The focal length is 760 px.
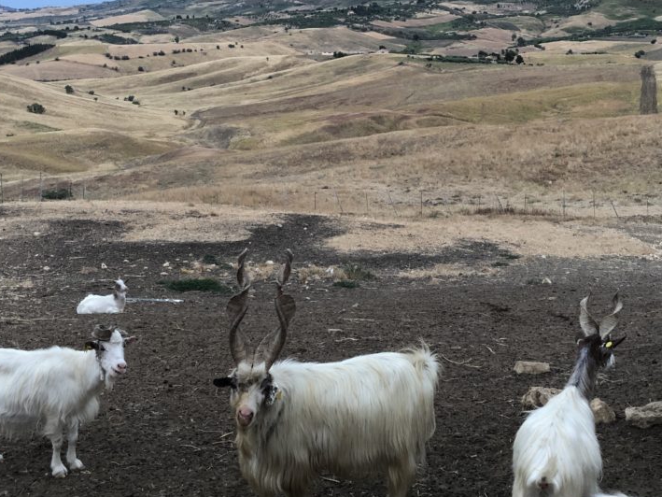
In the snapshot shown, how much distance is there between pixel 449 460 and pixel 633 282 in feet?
38.6

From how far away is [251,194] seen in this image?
35.6 meters

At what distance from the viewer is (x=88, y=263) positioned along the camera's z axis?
18994 millimetres

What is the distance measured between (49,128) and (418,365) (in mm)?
63126

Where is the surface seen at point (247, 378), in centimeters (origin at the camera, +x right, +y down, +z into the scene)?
(-70, 110, 650)

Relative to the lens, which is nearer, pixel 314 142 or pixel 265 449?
pixel 265 449

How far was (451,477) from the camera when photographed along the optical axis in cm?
758

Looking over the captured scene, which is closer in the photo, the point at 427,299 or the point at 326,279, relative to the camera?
the point at 427,299

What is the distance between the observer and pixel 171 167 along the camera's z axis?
4565 centimetres

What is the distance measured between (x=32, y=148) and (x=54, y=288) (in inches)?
1621

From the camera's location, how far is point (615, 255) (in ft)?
73.8

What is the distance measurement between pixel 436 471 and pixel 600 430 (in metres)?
1.95

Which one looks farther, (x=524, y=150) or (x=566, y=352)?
(x=524, y=150)

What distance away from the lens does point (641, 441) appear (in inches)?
313

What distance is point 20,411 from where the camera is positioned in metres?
7.92

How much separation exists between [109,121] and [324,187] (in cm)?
4060

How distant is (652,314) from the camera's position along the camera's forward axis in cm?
1362

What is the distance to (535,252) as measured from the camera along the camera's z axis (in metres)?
22.7

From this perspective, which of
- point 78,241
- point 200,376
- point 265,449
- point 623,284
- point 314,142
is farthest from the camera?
point 314,142

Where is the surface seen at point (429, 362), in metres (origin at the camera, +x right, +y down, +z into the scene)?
(0.96, 1.10, 7.41)

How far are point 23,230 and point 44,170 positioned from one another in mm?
28818

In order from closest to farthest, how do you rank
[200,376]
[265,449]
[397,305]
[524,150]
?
[265,449]
[200,376]
[397,305]
[524,150]

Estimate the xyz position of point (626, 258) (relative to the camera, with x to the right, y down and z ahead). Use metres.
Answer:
(8.58, 0.28, 22.13)
